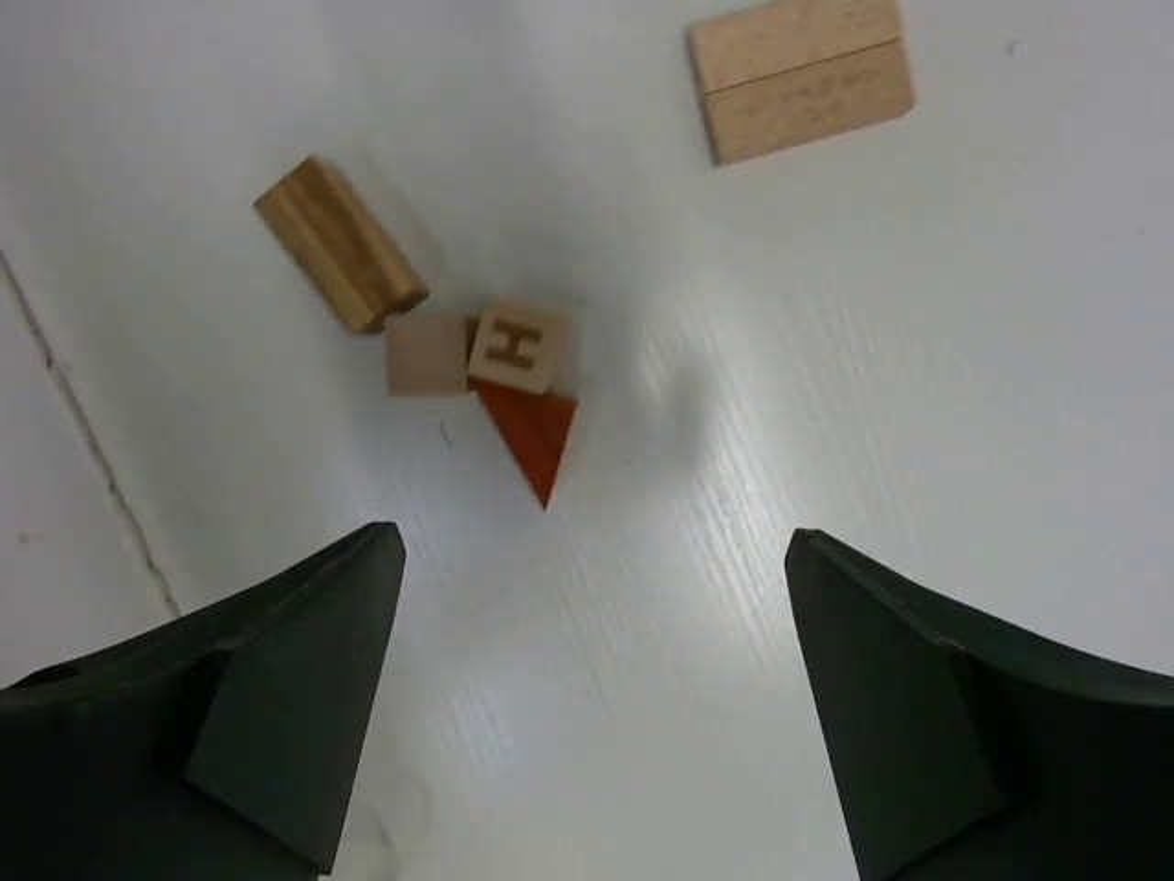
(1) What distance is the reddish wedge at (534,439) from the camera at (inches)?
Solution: 10.6
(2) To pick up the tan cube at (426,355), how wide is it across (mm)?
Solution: 30
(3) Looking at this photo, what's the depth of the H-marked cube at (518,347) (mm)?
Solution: 264
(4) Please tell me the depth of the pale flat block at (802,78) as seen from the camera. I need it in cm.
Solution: 26.4
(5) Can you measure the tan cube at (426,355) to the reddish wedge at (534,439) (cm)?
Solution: 5.0
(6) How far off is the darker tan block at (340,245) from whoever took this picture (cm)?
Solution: 26.0
